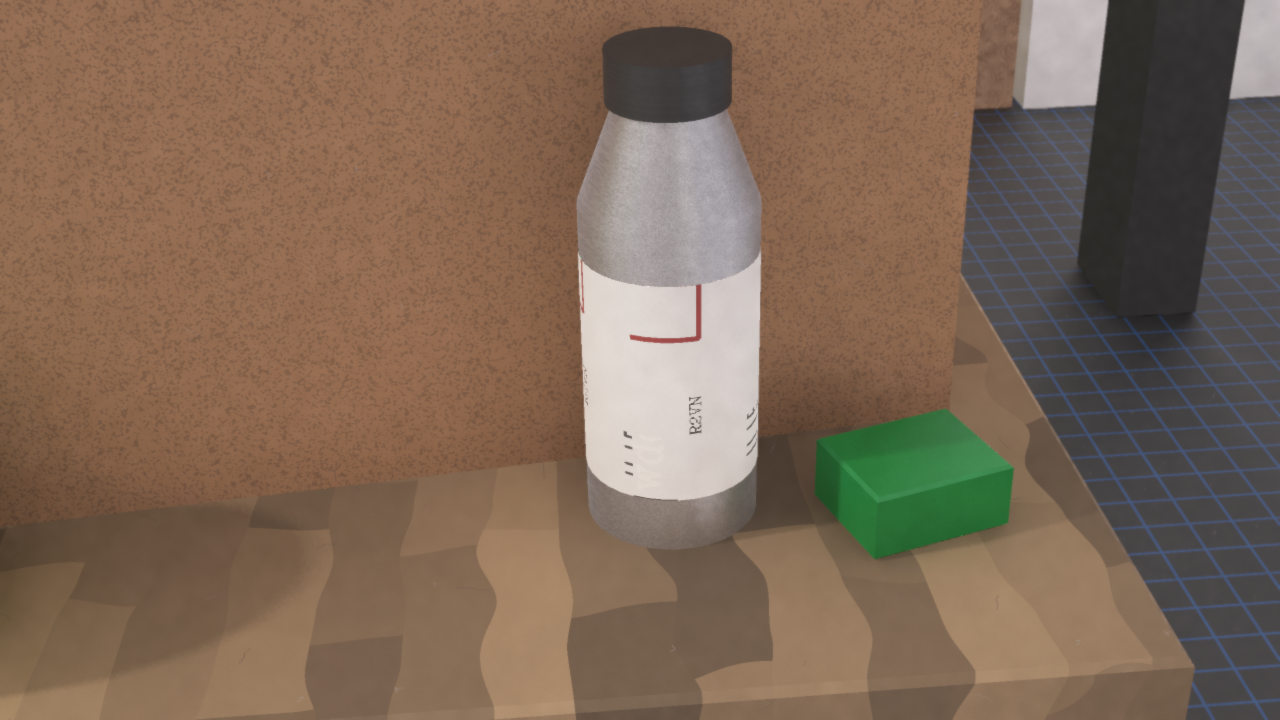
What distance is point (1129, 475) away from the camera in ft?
7.119

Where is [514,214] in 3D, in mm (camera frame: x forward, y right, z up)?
(426, -32, 37)

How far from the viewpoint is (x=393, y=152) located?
41.2 centimetres

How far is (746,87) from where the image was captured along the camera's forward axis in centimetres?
42.2

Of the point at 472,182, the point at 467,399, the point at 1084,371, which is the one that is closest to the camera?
the point at 472,182

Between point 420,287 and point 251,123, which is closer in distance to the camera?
point 251,123

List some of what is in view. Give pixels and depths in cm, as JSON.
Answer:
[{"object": "block", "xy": [912, 482], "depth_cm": 41.6}]

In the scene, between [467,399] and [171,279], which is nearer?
[171,279]

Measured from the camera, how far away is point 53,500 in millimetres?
439

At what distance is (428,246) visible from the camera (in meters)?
0.426

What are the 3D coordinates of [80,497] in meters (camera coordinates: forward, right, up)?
(0.440, -0.148, -0.036)

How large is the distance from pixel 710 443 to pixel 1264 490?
74.62 inches

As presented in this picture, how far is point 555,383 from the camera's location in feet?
1.482

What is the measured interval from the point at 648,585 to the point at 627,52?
0.426ft

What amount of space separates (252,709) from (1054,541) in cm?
20.2

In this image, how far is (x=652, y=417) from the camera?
0.407 metres

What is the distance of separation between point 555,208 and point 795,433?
3.94 inches

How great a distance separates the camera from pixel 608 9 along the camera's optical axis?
405 millimetres
